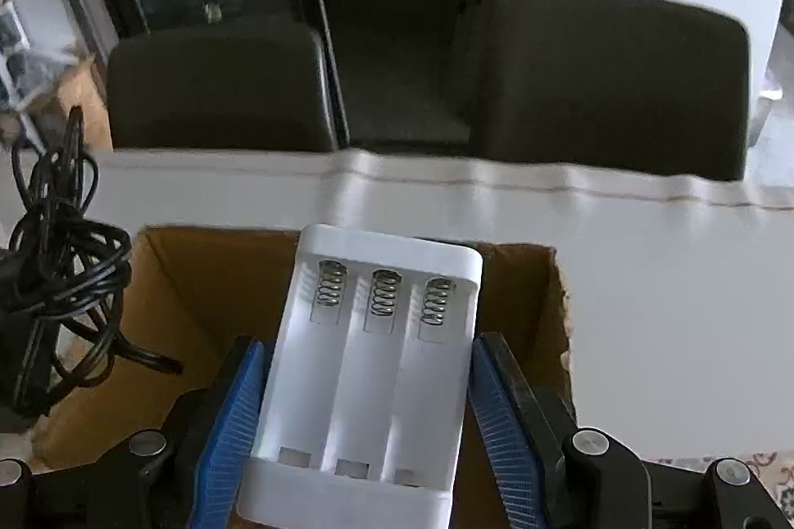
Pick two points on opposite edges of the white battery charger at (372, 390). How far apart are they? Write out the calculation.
True size ≈ 4.6 cm
Edge pixels: (268, 375), (466, 404)
Apparent size = sqrt((466 - 268)^2 + (404 - 375)^2) = 200 px
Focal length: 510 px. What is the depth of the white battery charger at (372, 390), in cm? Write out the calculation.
Depth = focal length * true size / apparent size = 510 * 4.6 / 200 = 11.7 cm
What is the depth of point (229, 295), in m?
0.307
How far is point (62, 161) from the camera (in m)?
0.149
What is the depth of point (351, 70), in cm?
209.4
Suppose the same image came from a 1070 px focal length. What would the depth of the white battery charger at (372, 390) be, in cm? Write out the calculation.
Depth = focal length * true size / apparent size = 1070 * 4.6 / 200 = 24.6 cm
